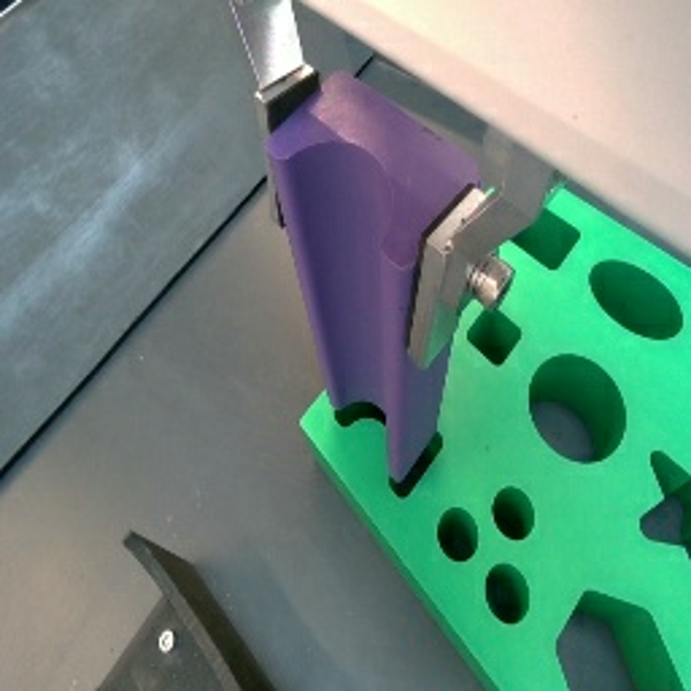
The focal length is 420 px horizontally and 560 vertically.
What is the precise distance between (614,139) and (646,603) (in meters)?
0.21

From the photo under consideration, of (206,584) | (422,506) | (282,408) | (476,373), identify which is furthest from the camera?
(282,408)

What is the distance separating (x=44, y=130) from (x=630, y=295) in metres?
0.48

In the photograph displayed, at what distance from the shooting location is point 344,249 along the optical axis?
0.16 metres

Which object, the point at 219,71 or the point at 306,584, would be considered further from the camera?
the point at 219,71

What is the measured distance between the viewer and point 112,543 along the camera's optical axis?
312mm

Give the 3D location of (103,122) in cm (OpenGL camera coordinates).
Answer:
(-21.2, 15.1, -37.8)

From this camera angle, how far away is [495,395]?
25.7 centimetres

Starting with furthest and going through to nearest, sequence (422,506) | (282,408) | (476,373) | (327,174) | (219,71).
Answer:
(219,71), (282,408), (476,373), (422,506), (327,174)

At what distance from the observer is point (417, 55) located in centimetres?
8.1

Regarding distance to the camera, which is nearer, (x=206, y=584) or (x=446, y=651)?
(x=446, y=651)

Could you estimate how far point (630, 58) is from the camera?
0.193 ft

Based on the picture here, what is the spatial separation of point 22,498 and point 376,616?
0.958 ft

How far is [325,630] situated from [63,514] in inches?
8.64

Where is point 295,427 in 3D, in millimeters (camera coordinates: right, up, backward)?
(-32, -48, -325)

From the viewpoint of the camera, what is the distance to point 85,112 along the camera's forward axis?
0.37 meters

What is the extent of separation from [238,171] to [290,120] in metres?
0.31

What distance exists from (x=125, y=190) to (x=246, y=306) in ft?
0.46

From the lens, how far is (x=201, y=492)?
0.32 m

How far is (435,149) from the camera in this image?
128mm

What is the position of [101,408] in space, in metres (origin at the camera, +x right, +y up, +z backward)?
(-0.204, -0.041, -0.361)

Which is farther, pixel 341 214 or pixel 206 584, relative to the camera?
pixel 206 584

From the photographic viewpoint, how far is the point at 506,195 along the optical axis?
3.78 inches
